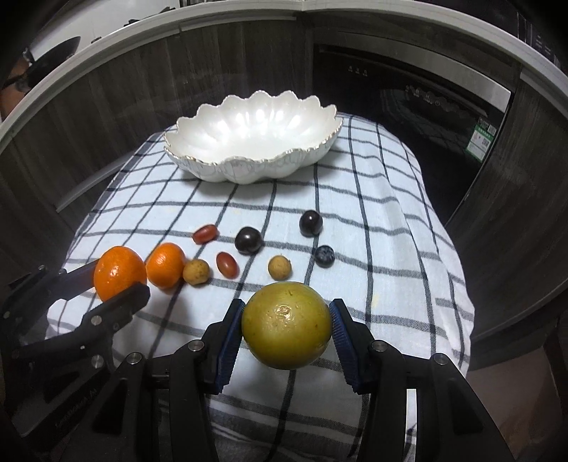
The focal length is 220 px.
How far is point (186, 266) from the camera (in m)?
0.195
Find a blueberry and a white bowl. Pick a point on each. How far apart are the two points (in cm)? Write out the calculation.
Blueberry: at (324, 255), depth: about 21.0 cm
White bowl: at (243, 141), depth: about 36.3 cm
Gap in the image plane: about 22.8 cm
Depth gap = 36.3 - 21.0 = 15.3 cm
Straight-line distance = sqrt(gap in the image plane^2 + depth gap^2) = sqrt(22.8^2 + 15.3^2) = 27.5 cm
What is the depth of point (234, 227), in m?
0.251
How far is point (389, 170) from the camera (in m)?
0.307
